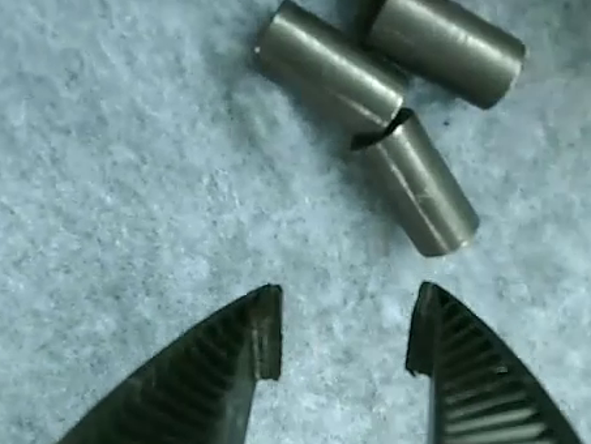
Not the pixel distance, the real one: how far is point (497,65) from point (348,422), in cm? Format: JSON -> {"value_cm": 11.2}
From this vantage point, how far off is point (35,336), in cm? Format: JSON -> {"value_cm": 16.9}
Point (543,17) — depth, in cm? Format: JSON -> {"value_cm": 13.8}
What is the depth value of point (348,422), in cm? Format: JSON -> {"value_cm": 18.0}
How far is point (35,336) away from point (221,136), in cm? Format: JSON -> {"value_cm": 7.7}
